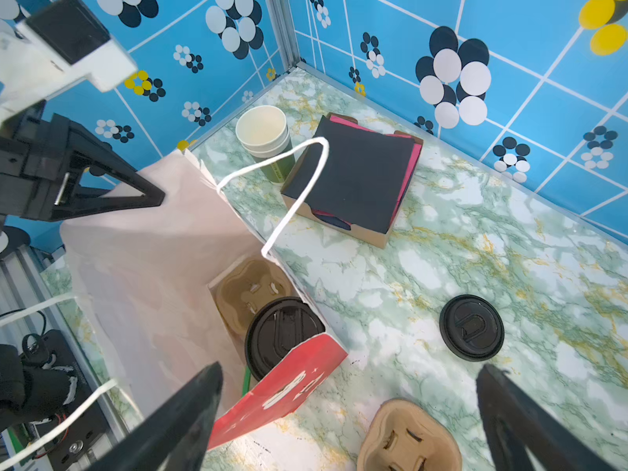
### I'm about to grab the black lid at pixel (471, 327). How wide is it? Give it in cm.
9.1

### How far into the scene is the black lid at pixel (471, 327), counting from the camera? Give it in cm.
38.7

